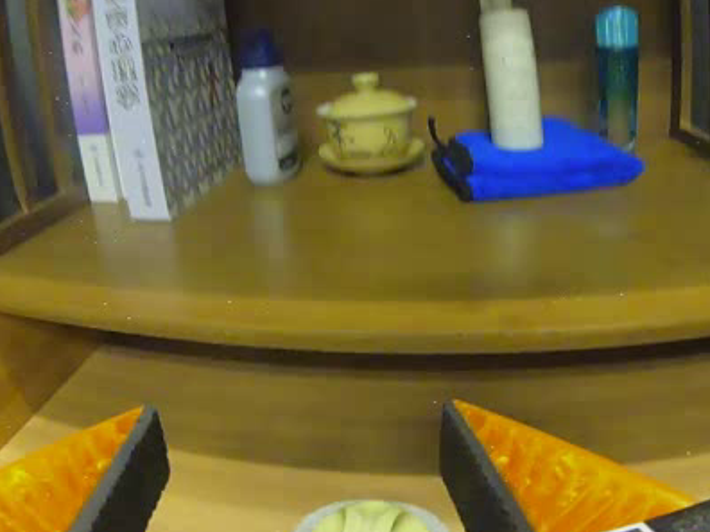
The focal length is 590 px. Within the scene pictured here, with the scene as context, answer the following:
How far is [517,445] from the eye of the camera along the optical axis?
0.429 ft

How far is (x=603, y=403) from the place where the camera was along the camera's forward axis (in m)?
0.33

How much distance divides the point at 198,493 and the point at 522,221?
260 mm

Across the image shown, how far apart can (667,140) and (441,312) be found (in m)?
0.37

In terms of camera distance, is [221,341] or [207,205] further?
[207,205]

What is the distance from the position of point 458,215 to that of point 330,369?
0.14m

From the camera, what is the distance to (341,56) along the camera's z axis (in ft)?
1.70

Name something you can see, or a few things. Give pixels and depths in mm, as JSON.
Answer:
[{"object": "teal bottle", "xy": [615, 72], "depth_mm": 408}, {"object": "open drawer", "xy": [246, 430], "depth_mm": 338}, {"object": "small yellow lidded cup", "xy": [370, 126], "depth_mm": 424}, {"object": "white pump bottle", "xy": [511, 52], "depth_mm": 421}, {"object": "folded blue cloth", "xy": [536, 165], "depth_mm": 388}, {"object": "countertop", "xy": [418, 269], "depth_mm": 304}]

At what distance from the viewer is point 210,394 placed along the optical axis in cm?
37.2

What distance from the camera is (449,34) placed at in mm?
495

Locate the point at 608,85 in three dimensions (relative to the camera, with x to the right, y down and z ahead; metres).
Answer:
(0.207, -0.156, 0.419)

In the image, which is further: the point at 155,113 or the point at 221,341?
the point at 155,113

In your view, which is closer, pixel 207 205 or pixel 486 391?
pixel 486 391

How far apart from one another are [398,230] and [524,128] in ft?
0.56

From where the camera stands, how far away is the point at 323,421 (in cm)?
34.5

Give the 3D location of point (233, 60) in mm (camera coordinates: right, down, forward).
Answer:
(-112, -220, 509)

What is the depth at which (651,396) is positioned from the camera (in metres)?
0.33

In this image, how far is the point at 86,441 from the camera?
12.5cm
